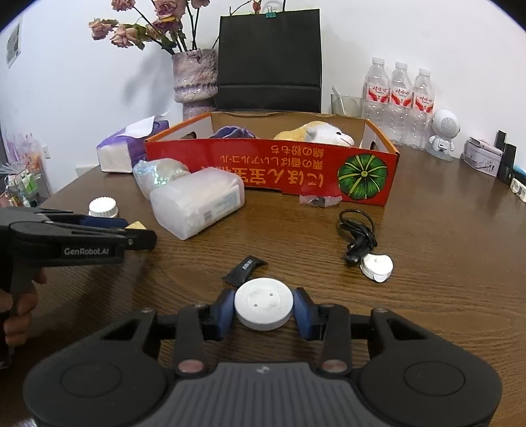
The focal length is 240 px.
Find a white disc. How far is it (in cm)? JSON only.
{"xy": [264, 307], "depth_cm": 14.1}
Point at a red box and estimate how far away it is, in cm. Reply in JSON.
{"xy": [273, 164], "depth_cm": 27.2}
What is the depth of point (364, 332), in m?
0.087
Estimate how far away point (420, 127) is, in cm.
49.0
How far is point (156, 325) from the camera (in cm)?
8.2
